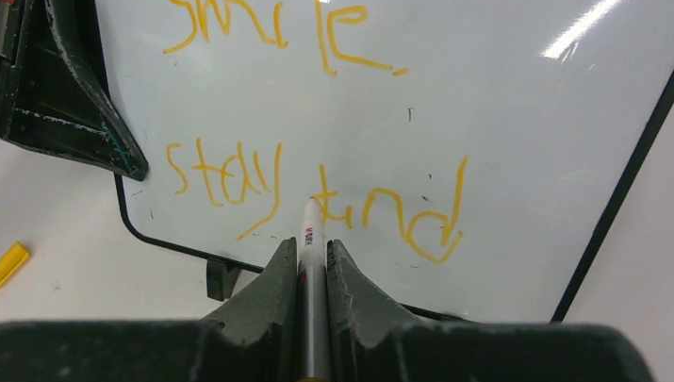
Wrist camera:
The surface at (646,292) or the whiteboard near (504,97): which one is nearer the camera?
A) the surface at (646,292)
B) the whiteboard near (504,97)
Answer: B)
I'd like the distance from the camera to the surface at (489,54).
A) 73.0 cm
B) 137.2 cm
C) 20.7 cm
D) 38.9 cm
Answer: C)
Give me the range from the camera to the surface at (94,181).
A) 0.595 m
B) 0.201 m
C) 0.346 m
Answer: C)
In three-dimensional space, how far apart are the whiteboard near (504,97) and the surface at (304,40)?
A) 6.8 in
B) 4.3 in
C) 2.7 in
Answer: B)
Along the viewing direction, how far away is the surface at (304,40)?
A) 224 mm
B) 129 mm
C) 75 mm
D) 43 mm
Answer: A)
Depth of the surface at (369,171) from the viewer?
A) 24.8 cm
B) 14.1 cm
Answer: A)
